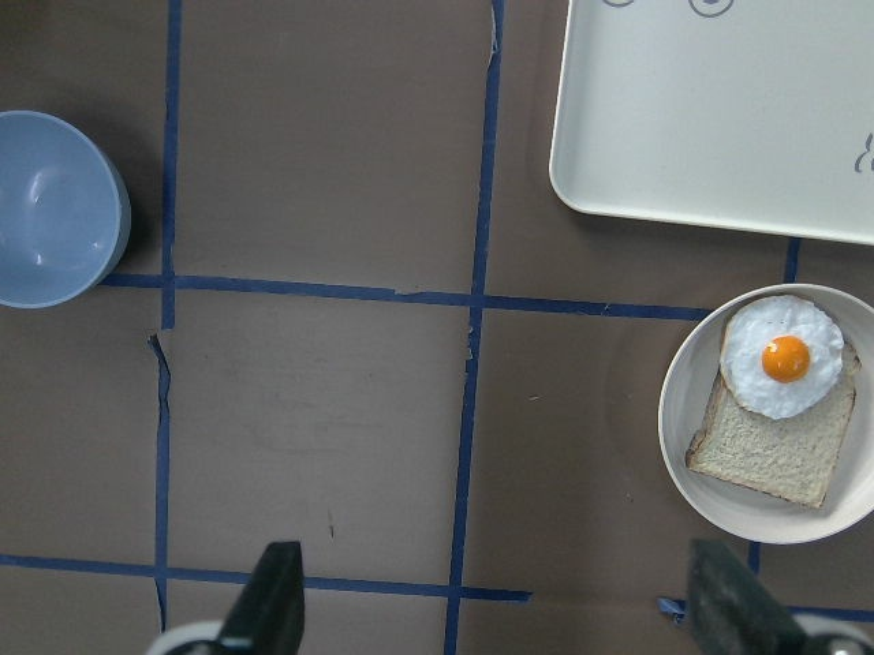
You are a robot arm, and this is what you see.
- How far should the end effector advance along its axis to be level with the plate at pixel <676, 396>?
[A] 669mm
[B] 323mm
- [B] 323mm
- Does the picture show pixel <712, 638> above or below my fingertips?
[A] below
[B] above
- [A] below
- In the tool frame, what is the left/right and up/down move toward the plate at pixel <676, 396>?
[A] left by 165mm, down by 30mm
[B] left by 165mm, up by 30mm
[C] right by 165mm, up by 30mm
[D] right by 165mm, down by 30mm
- [D] right by 165mm, down by 30mm
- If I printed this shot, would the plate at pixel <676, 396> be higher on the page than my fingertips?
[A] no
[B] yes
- [B] yes
